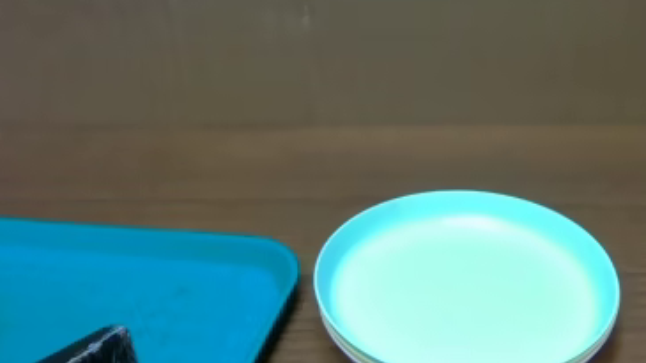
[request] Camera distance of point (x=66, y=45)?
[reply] 679mm
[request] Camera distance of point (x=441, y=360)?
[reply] 314mm
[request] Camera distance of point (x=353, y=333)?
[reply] 337mm
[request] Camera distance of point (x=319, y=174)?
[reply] 539mm
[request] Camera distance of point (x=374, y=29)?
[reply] 582mm
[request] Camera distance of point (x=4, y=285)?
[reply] 446mm
